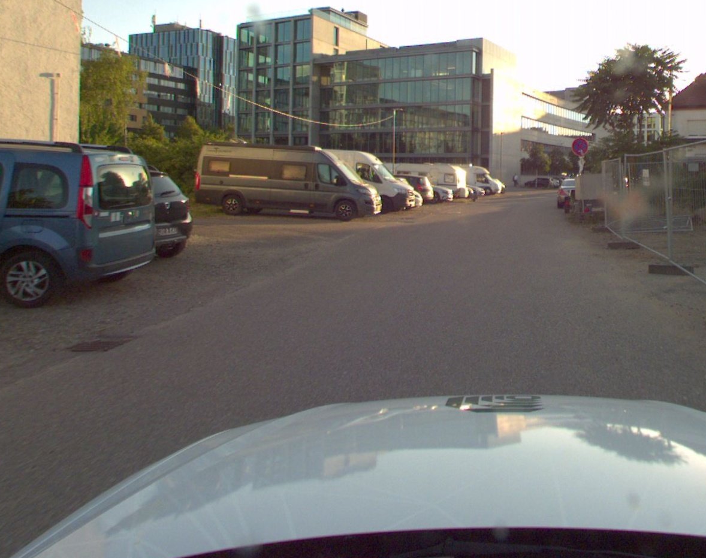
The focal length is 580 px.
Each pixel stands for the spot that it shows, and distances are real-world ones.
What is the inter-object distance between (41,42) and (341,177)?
30.1 feet

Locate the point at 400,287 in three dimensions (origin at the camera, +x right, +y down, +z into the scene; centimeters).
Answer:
(73, 11, 828)

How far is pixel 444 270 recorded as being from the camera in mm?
9494

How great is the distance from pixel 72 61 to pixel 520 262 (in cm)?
1178

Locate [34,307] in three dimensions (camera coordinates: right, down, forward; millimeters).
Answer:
(-3345, 222, 7518)

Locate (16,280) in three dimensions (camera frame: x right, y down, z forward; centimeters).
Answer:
(-360, -7, 764)

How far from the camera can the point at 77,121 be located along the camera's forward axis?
50.7ft

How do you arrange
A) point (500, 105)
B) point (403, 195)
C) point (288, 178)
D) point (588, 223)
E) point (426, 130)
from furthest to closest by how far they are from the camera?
point (426, 130), point (500, 105), point (403, 195), point (288, 178), point (588, 223)

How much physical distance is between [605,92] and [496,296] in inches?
588

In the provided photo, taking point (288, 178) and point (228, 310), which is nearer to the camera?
point (228, 310)

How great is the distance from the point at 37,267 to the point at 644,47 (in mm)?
17828

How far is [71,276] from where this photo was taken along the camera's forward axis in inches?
299

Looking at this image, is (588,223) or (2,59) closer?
(2,59)

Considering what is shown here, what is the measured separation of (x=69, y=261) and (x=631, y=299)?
6.54 metres

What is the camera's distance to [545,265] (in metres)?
9.61

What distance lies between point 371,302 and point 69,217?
138 inches

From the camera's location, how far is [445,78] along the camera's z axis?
73.4m

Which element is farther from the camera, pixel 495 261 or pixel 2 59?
pixel 2 59

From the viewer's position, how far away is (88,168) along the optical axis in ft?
24.6

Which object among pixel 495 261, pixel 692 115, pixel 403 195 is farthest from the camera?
pixel 692 115

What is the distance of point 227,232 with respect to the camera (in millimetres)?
14881

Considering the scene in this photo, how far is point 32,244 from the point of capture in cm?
774

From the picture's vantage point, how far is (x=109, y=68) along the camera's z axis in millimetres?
30716
